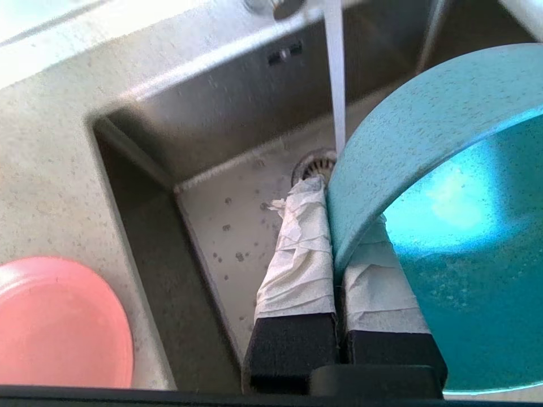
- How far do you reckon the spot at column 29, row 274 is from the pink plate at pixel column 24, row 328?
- around 5.0 cm
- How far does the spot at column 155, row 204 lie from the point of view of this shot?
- around 52.8 cm
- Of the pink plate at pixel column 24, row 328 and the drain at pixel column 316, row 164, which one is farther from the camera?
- the drain
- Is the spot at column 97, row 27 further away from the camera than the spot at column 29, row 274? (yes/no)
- yes
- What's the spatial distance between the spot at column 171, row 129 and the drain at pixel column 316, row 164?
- around 24.0 cm
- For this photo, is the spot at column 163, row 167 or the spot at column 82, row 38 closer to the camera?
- the spot at column 82, row 38
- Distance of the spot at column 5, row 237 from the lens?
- around 39.8 cm
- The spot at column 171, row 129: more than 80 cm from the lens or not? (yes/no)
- no
